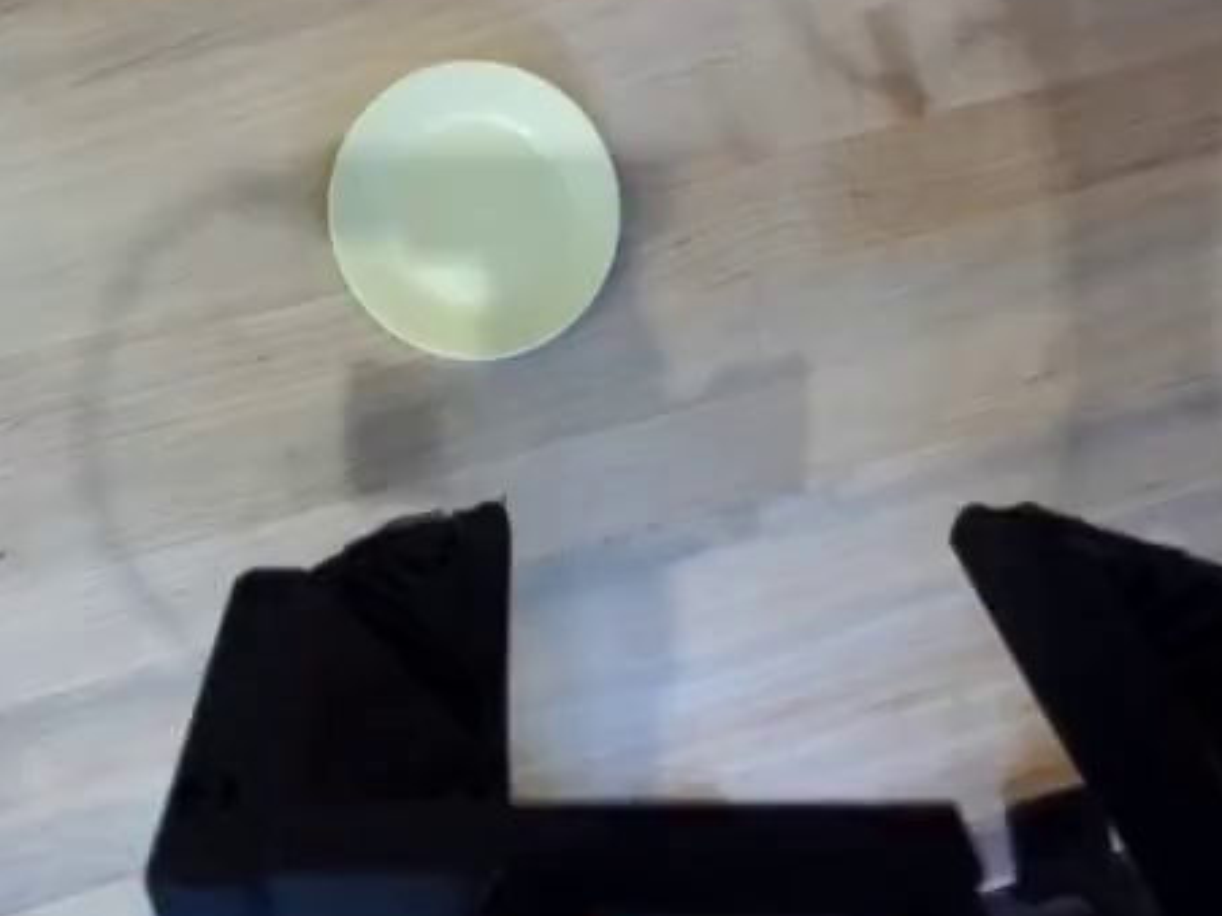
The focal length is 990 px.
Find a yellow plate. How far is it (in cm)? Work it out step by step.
Position in the image: (472, 177)
Endpoints: (474, 63), (474, 359)
Span in pixels = 359 - 63 = 296 px
Physical span ≈ 11.4 cm
Distance from the camera = focal length * physical span / span in pixels = 990 * 11.4 / 296 = 38.1 cm
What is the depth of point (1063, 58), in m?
0.408
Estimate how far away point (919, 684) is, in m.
0.451
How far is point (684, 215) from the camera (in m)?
0.405
